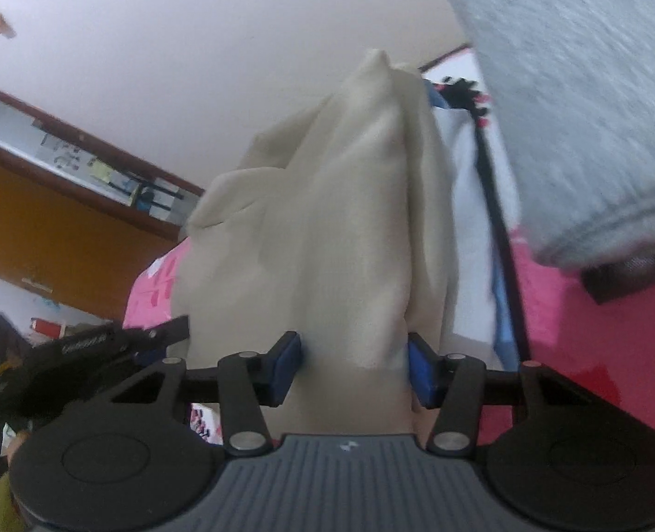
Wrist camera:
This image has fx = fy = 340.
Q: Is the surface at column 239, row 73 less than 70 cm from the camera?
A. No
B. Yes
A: A
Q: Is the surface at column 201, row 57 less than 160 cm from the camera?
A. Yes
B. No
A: A
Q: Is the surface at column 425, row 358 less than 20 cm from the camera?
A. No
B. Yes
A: B
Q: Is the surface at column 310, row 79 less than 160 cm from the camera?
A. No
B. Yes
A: B
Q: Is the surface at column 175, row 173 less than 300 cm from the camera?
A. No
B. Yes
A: B
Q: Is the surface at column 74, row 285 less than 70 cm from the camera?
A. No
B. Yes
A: A
